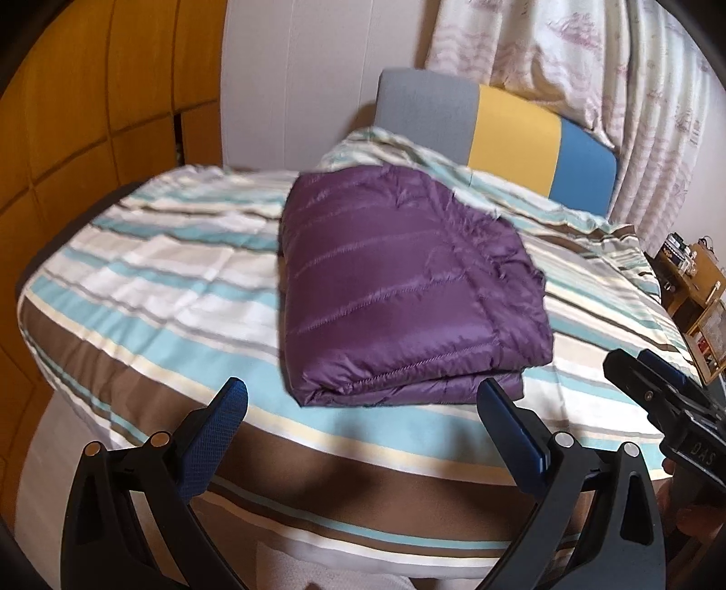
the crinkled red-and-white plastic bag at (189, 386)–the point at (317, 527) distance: Not in view
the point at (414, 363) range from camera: 8in
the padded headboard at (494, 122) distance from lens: 32in
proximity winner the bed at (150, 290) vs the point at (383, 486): The point at (383, 486)
